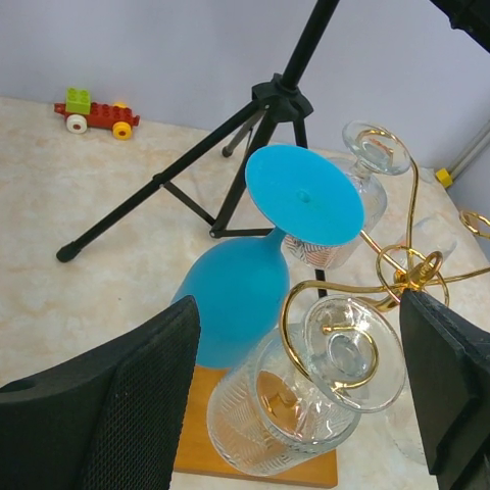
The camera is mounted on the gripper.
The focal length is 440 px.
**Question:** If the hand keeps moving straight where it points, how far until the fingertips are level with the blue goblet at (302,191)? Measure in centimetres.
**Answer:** That'd be 10.5 centimetres.

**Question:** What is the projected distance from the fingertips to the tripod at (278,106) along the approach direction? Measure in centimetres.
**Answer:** 32.2 centimetres.

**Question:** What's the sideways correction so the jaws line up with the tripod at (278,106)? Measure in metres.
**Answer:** Roughly 0.029 metres to the left.

